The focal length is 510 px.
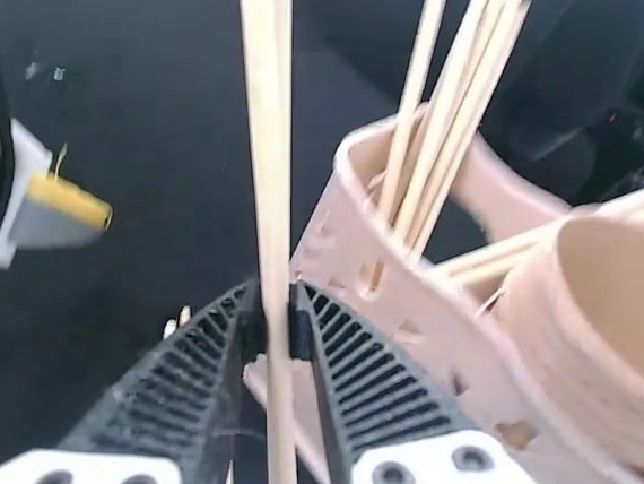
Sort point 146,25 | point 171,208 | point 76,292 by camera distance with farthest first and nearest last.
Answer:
point 146,25 > point 171,208 > point 76,292

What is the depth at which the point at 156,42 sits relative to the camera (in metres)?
0.44

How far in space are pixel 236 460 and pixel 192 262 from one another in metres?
0.12

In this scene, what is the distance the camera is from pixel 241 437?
26.6 centimetres

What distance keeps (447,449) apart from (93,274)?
261 millimetres

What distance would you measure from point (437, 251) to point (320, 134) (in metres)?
0.14

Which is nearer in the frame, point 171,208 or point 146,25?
point 171,208

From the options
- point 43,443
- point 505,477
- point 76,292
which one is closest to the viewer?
point 505,477

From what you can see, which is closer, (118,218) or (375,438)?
(375,438)

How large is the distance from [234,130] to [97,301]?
0.580 ft

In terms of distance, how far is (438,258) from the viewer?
38.8cm

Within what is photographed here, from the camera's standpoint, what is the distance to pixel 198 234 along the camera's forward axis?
331 millimetres

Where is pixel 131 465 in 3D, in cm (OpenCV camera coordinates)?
(-2.7, 3.2, 7.5)

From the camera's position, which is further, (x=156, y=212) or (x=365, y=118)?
(x=365, y=118)

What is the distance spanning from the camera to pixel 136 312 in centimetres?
28.8

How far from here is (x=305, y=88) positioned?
47.1 centimetres

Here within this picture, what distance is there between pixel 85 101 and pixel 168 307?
17.9 cm

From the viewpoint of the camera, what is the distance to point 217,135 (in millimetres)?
393

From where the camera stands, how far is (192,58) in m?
0.44

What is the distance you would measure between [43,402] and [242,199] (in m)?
0.17

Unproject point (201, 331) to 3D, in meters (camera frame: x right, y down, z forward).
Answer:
(-0.025, 0.019, 0.108)

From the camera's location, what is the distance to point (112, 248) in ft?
1.00

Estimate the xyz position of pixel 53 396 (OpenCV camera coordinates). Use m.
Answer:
(-0.130, 0.075, 0.250)
